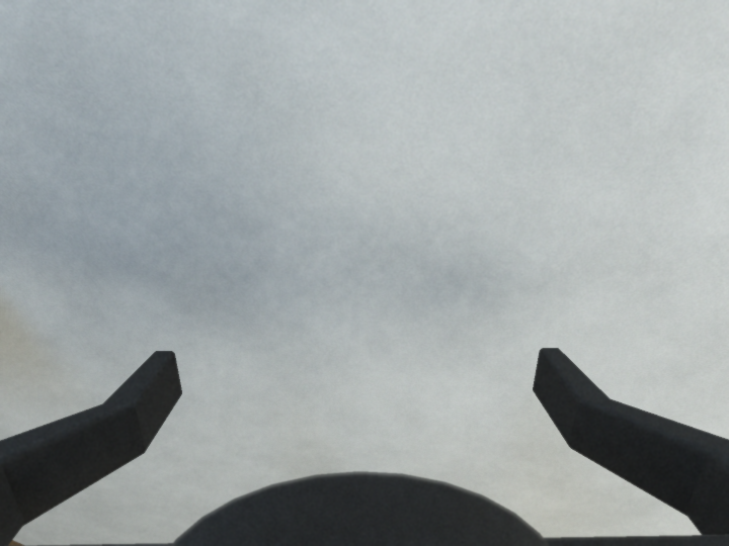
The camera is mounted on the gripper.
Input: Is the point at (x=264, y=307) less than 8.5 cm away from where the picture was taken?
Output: No.
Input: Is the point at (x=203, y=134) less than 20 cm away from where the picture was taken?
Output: Yes.
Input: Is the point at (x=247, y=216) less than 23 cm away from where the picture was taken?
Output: Yes.
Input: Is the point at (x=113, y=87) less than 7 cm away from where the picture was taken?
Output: No.
